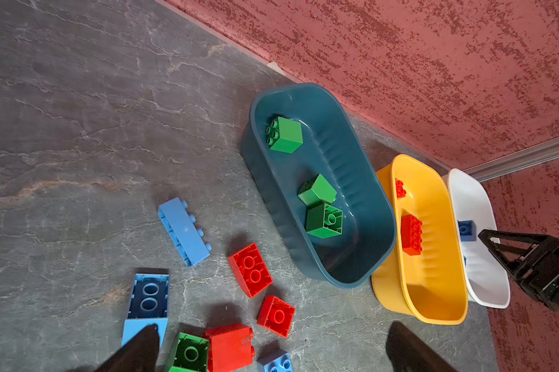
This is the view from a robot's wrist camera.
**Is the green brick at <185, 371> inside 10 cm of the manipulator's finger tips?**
no

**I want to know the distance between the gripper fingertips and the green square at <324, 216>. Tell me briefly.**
That's about 22.9 cm.

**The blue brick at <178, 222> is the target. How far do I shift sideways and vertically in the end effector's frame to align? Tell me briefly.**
You'd move 9.0 cm left and 2.8 cm down.

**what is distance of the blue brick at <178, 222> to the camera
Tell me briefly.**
About 22.6 cm.

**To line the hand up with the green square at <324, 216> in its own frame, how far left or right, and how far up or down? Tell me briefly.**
The gripper should go 7.2 cm right and 6.5 cm down.

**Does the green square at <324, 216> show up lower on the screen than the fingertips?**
No.

